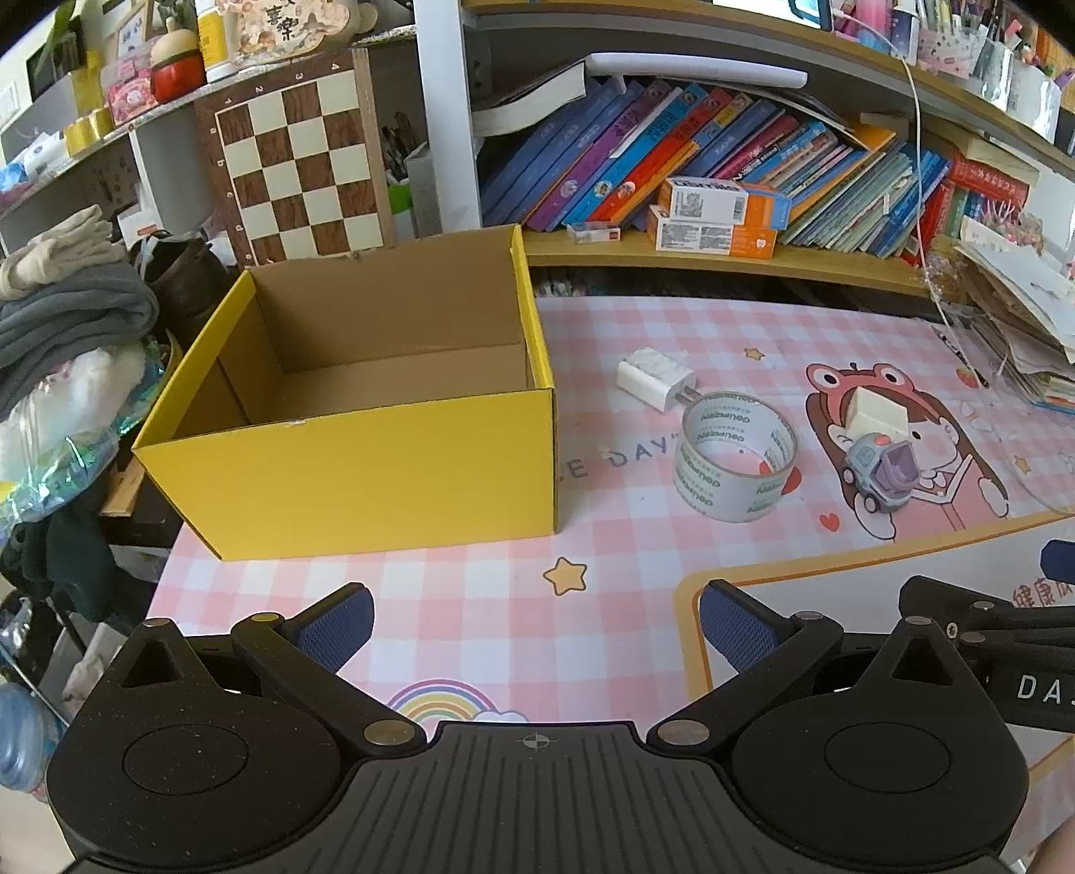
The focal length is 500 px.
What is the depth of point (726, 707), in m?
0.064
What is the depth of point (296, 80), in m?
0.261
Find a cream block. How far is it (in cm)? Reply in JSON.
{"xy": [874, 412], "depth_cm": 34.4}
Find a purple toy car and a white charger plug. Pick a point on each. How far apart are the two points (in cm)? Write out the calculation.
Purple toy car: at (884, 471), depth ~ 29.4 cm
White charger plug: at (652, 378), depth ~ 37.6 cm
Offset in the image plane ~ 17.2 cm
Depth offset = 37.6 - 29.4 = 8.2 cm
Straight-line distance = sqrt(offset in the image plane**2 + depth offset**2) = sqrt(17.2**2 + 8.2**2) = 19.1 cm
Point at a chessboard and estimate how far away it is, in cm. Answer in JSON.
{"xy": [296, 162], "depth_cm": 31.3}
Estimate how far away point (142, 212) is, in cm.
48.6
